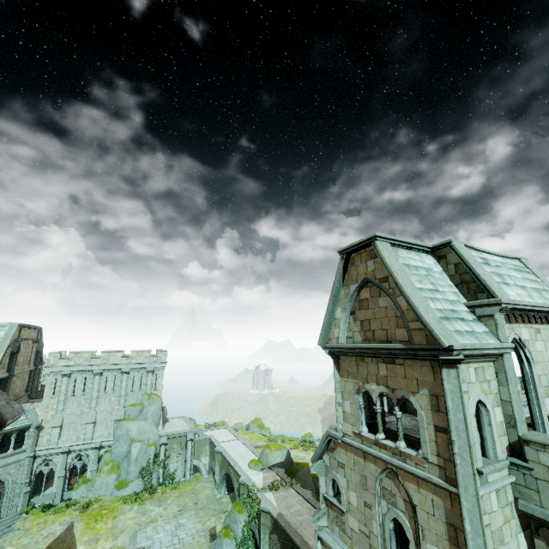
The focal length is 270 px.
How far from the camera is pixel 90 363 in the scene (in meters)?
35.8

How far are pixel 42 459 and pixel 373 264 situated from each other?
42.8 metres

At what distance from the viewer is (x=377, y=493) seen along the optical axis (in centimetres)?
1081

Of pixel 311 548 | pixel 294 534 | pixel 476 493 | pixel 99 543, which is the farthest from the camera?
pixel 99 543

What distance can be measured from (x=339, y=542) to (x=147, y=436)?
31.4m

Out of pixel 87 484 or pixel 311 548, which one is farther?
pixel 87 484

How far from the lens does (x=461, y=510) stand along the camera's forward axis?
805cm

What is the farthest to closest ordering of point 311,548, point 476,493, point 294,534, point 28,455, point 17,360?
point 17,360 → point 28,455 → point 294,534 → point 311,548 → point 476,493

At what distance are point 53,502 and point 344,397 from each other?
39327 millimetres

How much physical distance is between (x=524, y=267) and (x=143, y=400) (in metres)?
42.1

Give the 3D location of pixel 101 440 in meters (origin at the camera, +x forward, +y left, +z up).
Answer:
(34.16, 21.51, -20.65)

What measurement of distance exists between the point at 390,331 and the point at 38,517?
42033 mm

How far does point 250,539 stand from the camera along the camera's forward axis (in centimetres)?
2481

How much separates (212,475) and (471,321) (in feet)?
136

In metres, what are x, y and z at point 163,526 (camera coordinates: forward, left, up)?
(28.17, 11.40, -25.84)

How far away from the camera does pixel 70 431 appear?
33.3 m

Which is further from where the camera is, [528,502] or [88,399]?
[88,399]

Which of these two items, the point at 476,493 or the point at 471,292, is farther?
the point at 471,292

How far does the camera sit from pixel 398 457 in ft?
33.2

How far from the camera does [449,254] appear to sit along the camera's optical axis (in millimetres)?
12000

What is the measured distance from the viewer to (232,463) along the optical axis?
30891 millimetres

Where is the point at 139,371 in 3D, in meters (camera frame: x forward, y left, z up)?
(38.12, 18.76, -13.52)

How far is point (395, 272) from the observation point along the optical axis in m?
10.2
